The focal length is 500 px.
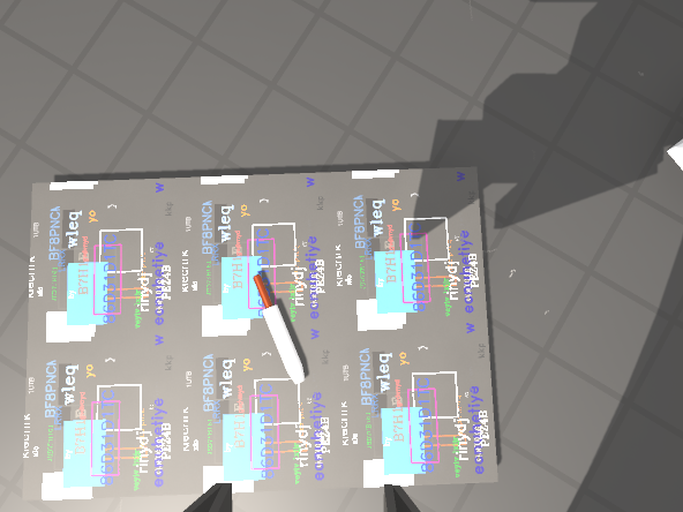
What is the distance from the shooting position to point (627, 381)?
0.858 feet

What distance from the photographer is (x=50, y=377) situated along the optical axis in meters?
0.253

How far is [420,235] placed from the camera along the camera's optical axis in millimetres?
258

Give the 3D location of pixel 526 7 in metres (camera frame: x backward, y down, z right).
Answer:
(-0.286, -0.144, 0.107)

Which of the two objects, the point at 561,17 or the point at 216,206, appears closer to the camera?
the point at 216,206

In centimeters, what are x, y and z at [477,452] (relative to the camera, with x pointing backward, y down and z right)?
(-24.6, 9.8, 6.8)

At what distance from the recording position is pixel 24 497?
24.7 cm

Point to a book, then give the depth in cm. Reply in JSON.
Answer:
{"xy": [202, 353], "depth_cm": 25.3}

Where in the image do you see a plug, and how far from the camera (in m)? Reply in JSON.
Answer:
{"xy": [280, 334], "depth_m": 0.246}

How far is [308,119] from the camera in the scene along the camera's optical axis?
0.281 meters

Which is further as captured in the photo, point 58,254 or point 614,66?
point 614,66

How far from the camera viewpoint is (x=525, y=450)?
0.259 meters

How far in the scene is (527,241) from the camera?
10.66 inches

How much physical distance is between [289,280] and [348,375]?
5.7cm

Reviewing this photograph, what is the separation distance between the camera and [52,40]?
0.945 ft

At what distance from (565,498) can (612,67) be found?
23.9cm

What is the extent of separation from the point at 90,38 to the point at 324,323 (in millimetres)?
212

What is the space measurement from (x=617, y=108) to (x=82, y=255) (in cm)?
30.3
